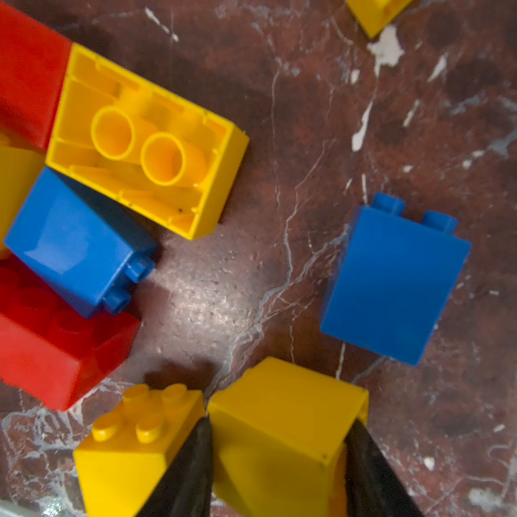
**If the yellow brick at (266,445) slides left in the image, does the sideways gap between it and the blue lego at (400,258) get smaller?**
No.

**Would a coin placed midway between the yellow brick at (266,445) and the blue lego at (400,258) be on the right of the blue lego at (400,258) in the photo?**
No.

